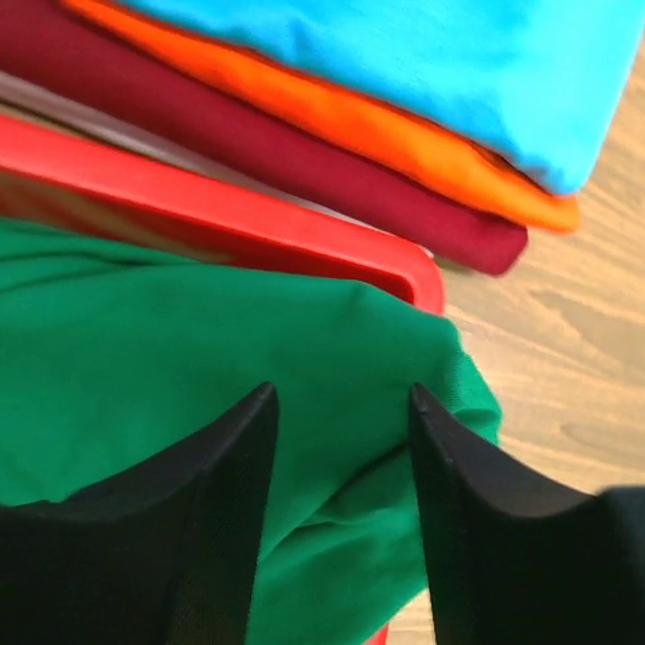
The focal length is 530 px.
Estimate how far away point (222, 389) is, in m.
0.184
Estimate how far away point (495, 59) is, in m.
0.195
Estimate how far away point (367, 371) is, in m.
0.159
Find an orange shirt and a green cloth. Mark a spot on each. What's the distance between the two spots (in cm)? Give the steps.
Orange shirt: at (441, 160), depth ≈ 20.7 cm
Green cloth: at (82, 352), depth ≈ 17.8 cm
Difference across the image ≈ 14.7 cm
Depth difference = 20.7 - 17.8 = 2.9 cm
Straight-line distance = √(difference across the image² + depth difference²) = √(14.7² + 2.9²) = 15.0 cm
